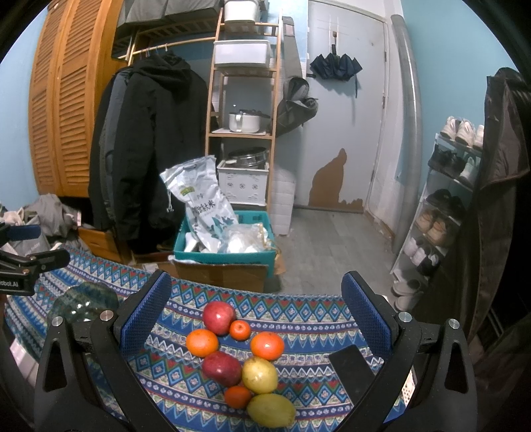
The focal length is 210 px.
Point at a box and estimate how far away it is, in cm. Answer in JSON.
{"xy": [242, 185], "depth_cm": 88.2}
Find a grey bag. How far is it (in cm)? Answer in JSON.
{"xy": [297, 108], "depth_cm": 78.4}
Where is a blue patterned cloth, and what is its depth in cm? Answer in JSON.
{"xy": [316, 326], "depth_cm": 41.2}
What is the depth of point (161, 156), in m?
0.690
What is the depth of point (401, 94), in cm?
112.9
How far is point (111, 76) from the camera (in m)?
0.612
